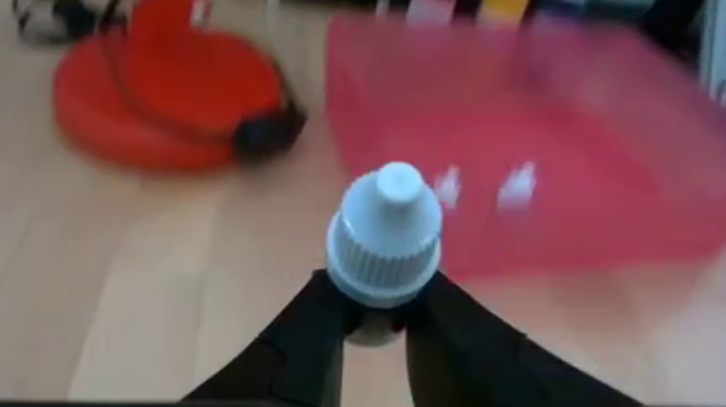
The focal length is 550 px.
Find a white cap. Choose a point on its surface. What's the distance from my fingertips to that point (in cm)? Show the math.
Where the fingertips would meet: at (368, 296), depth ≈ 11.0 cm
White cap: at (385, 223), depth ≈ 7.7 cm
Forward = object depth - fingertip depth = 7.7 - 11.0 = -3.3 cm
Right of the fingertips ≈ 0.0 cm
Down from the fingertips ≈ -1.6 cm
Total distance = √(forward² + right² + down²) = √((-3.3)² + 0.0² + (-1.6)²) = 3.7 cm
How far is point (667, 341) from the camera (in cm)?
28.9
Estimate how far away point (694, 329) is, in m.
0.298
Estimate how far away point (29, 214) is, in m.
0.285
